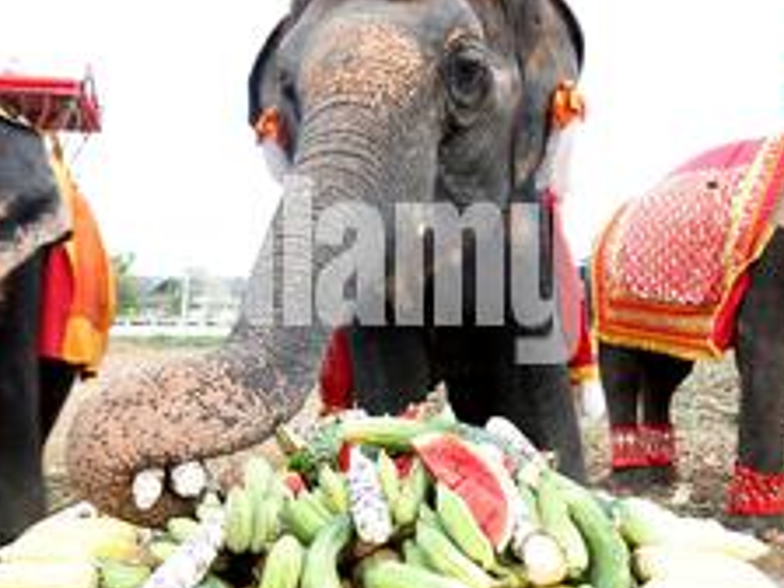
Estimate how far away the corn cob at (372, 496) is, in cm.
203.5
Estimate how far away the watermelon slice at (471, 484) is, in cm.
215.0
